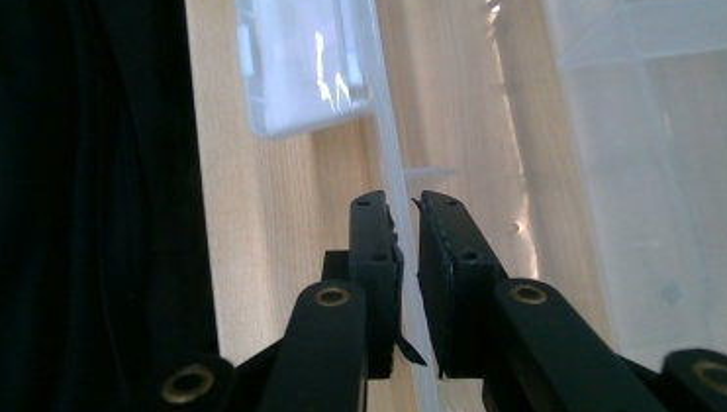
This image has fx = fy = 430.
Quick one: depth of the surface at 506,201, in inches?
8.9 in
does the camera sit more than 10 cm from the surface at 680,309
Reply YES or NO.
YES
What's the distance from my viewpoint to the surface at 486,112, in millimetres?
231 mm
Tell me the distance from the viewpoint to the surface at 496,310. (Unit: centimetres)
6.5 cm
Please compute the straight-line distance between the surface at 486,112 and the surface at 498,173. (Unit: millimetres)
34 mm
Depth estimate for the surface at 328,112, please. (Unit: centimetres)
14.7 cm
